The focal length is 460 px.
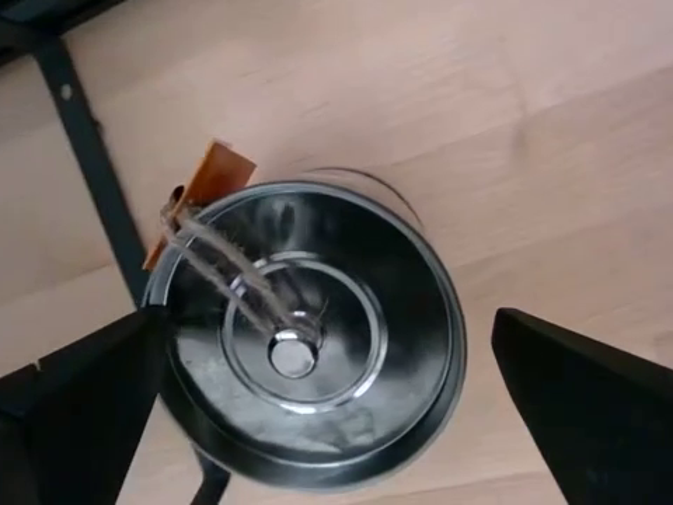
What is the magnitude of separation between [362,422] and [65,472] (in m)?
0.058

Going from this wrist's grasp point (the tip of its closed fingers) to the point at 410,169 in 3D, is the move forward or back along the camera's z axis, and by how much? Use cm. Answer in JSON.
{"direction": "forward", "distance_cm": 7.3}

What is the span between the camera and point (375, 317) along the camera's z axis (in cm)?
9.5

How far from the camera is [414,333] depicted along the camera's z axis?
0.096 metres

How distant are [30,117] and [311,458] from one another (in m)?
0.195

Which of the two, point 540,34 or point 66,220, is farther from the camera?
point 66,220

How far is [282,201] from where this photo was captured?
93mm

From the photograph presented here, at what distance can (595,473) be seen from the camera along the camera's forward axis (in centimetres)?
8.1

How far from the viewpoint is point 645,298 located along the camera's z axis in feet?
0.603

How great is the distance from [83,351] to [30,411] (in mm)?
19

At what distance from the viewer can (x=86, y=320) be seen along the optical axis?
212 mm

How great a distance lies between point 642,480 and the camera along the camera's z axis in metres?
0.072

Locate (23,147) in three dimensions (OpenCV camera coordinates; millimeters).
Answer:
(-146, -49, 197)

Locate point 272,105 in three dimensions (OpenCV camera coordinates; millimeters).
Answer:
(-26, -59, 183)

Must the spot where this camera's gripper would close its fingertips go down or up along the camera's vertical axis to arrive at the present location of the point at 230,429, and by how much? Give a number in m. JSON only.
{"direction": "down", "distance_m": 0.023}

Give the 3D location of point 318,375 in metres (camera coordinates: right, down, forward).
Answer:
(-0.004, 0.026, 0.097)

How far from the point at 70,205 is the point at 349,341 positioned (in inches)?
6.70

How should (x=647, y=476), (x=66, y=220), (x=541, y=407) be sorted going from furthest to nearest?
(x=66, y=220) → (x=541, y=407) → (x=647, y=476)

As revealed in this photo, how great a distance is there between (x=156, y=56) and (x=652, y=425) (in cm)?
19.8

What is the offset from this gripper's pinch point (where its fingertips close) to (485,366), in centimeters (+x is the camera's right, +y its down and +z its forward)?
(6.2, 2.9, 8.6)

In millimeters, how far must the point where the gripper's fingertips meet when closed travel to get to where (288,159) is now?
97

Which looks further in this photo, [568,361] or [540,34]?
[540,34]

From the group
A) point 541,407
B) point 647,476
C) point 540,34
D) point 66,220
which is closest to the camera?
point 647,476

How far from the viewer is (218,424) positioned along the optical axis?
10.4 centimetres

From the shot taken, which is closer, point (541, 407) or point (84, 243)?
point (541, 407)

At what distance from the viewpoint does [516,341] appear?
0.102m
